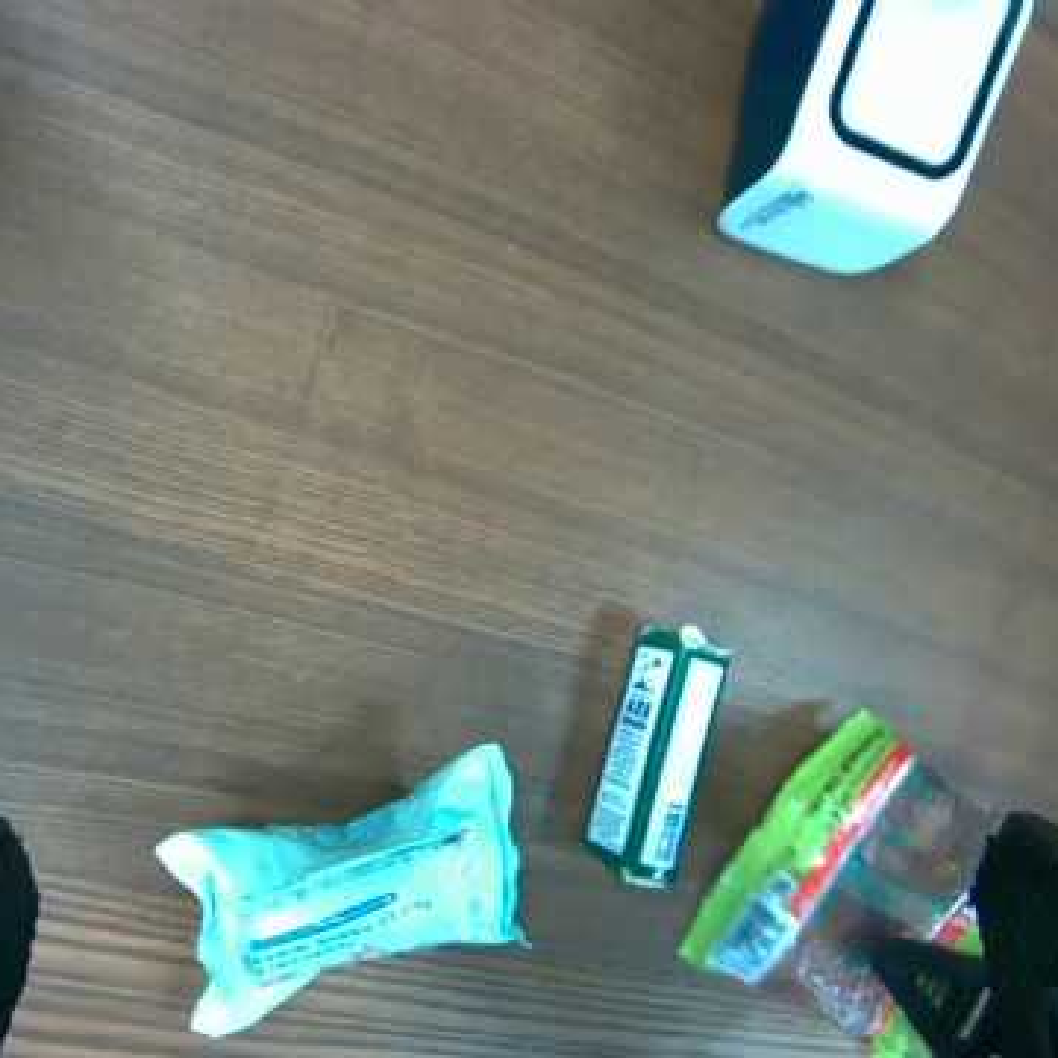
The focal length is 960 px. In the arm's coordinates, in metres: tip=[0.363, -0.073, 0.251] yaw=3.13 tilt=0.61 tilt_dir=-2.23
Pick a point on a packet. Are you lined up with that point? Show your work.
Packet: pixel (321, 897)
Spot straight below the gripper: (220, 632)
Gap right in the image ≈ 0.028 m
Gap up in the image ≈ -0.084 m
Image right, in the arm's axes = (cos(yaw), sin(yaw)) = (cos(3.13), sin(3.13)) = (-1.000, 0.012)
Image up, in the arm's axes = (-sin(yaw), cos(yaw)) = (-0.012, -1.000)
Move = gap right × image right + gap up × image up = 0.028 × (-1.000, 0.012) + (-0.084) × (-0.012, -1.000) = (-0.027, 0.084) m
Goal = tip + move = (0.363, -0.073) + (-0.027, 0.084) = (0.336, 0.011) m
Distance to move = √((-0.027)² + 0.084²) = 0.088 m
Lined up (within 0.02 m)? 0.088 ≥ 0.02, so no
